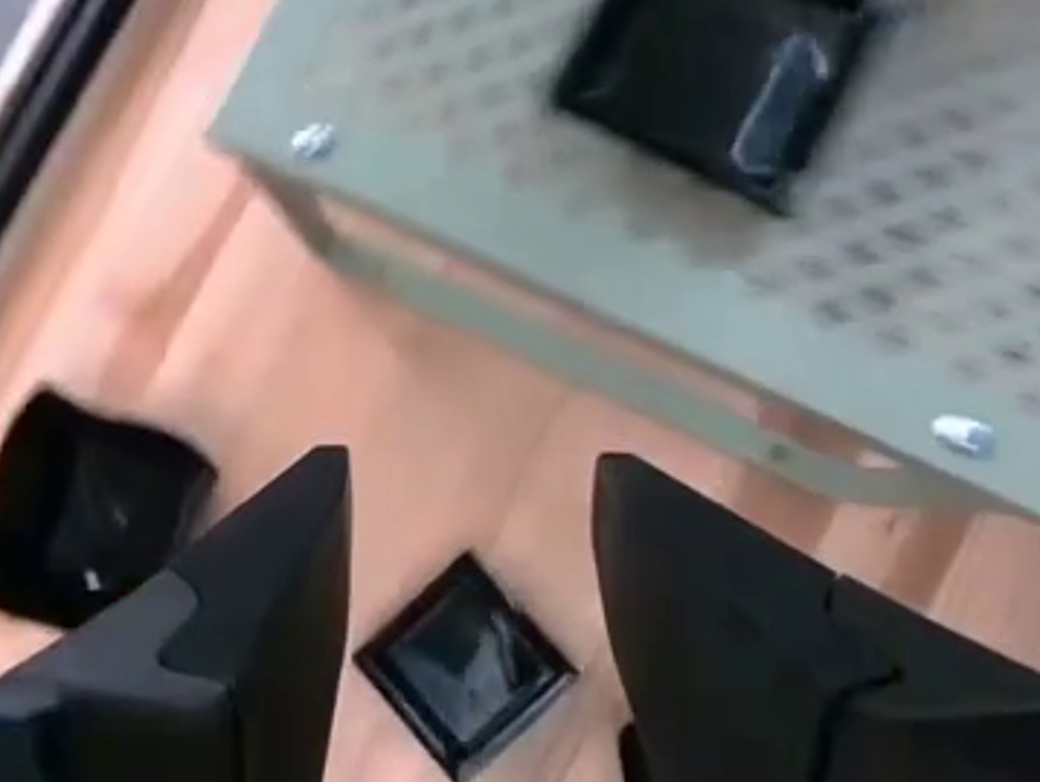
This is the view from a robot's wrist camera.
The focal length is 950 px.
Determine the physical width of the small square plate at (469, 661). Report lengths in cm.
6.1 centimeters
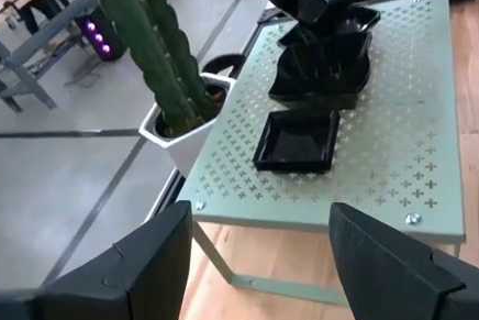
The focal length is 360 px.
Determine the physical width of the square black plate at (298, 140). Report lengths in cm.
6.4 centimeters
